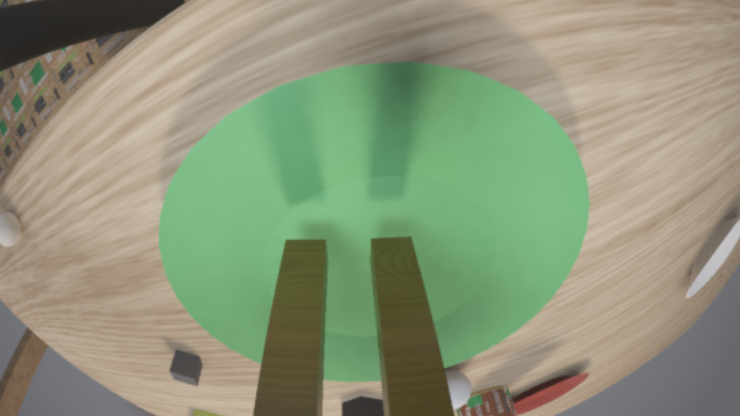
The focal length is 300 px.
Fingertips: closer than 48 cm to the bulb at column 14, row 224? Yes
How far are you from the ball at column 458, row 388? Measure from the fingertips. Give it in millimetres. 178
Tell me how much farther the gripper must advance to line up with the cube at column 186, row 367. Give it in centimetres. 0.7
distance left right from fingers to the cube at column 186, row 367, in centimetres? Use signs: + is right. -12.4
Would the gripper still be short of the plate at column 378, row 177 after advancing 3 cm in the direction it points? No
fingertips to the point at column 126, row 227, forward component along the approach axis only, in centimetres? 1.7
